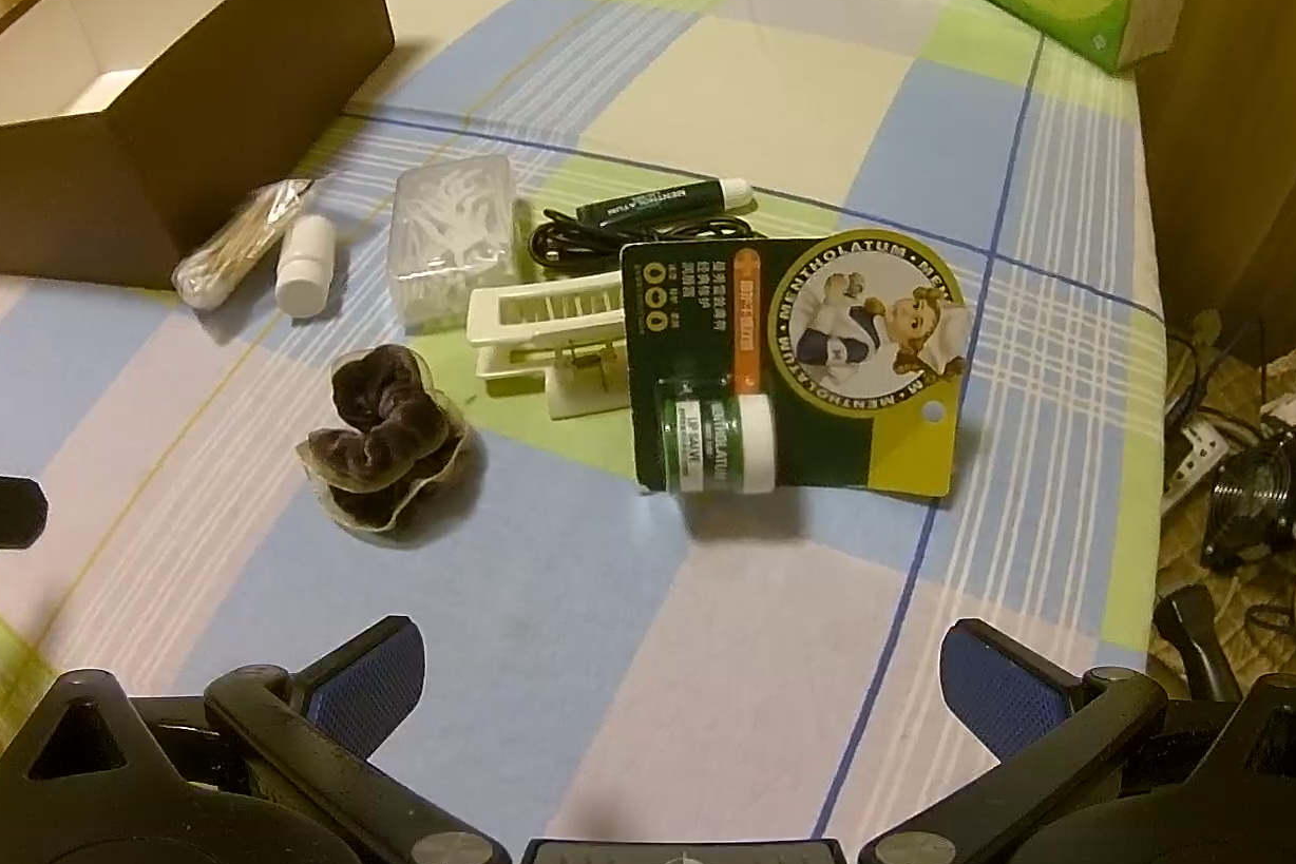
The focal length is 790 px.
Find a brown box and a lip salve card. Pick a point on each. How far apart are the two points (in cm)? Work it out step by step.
Brown box: at (95, 136), depth ≈ 26.5 cm
Lip salve card: at (845, 331), depth ≈ 25.8 cm
Gap in the image plane ≈ 33.7 cm
Depth gap = 26.5 − 25.8 = 0.7 cm
Distance = √(gap in the image plane² + depth gap²) = √(33.7² + 0.7²) = 33.7 cm
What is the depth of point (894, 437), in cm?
27.4
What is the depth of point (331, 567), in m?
0.269
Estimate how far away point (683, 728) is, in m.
0.239
